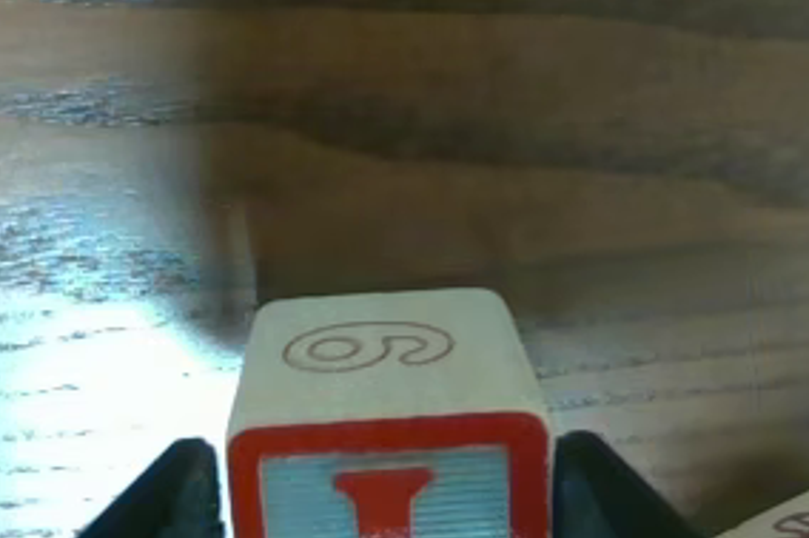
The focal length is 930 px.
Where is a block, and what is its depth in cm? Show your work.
Location: (391, 439)
Opposite edges: (232, 490), (548, 485)
Span in pixels = sqrt((548 - 232)^2 + (490 - 485)^2) = 316 px
True span: about 2.9 cm
Distance from the camera = focal length * true span / span in pixels = 930 * 2.9 / 316 = 8.5 cm
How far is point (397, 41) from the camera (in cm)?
10.5
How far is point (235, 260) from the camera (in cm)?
11.1
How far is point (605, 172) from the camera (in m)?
0.109
